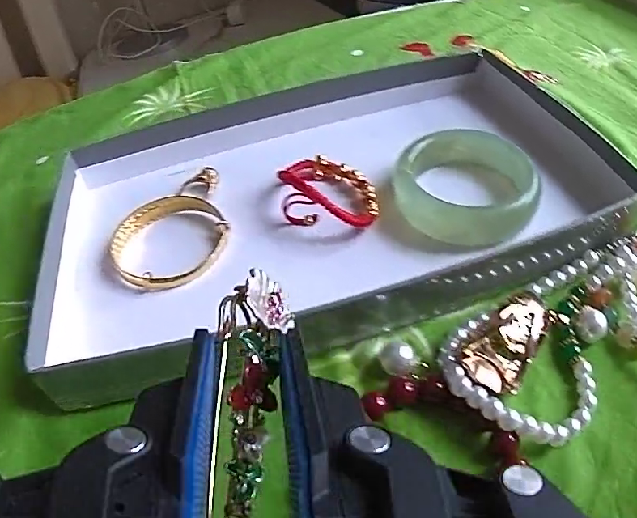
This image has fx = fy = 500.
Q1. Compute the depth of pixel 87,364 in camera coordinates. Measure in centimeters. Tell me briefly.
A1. Roughly 16.6cm.

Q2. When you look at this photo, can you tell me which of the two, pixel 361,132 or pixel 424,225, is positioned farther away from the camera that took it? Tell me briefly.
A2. Pixel 361,132 lies farther out.

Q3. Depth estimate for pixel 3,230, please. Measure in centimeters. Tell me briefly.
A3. Somewhere near 27.8cm.

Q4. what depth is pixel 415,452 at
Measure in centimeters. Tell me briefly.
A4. It's roughly 8.0cm from the lens.

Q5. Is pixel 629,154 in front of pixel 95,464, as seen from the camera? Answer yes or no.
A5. No.

